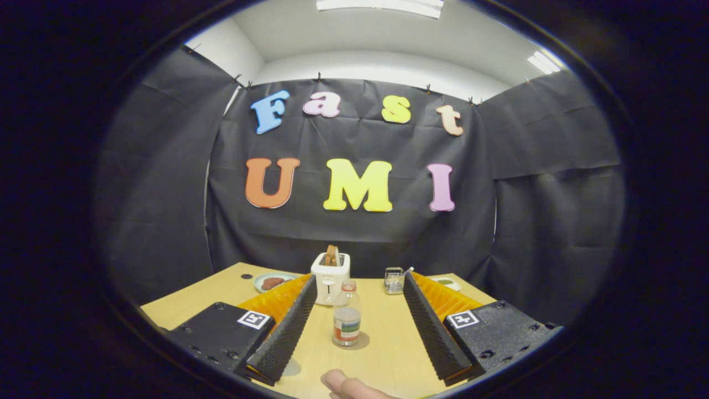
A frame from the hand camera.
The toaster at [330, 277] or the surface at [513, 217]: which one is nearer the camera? the toaster at [330, 277]
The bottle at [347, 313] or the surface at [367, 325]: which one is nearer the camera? the bottle at [347, 313]
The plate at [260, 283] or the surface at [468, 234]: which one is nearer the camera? the plate at [260, 283]
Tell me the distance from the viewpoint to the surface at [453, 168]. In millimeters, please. approximately 948 mm
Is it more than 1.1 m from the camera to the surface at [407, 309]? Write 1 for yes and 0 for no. 0
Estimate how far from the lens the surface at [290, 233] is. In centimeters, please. approximately 85.3 cm
